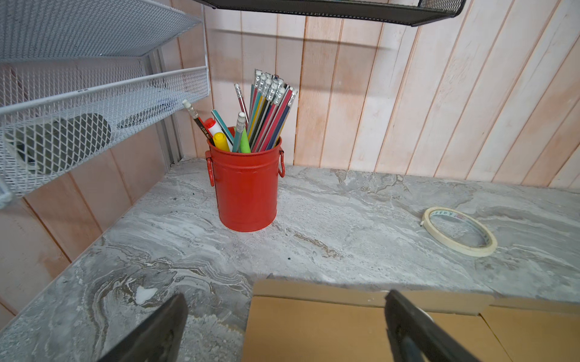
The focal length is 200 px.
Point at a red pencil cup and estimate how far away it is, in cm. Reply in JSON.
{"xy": [242, 174], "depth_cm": 24.7}
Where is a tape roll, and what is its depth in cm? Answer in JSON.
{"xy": [478, 252], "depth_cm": 27.5}
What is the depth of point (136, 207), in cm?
32.2
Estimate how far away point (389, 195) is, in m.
0.382
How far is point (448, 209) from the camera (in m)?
0.348
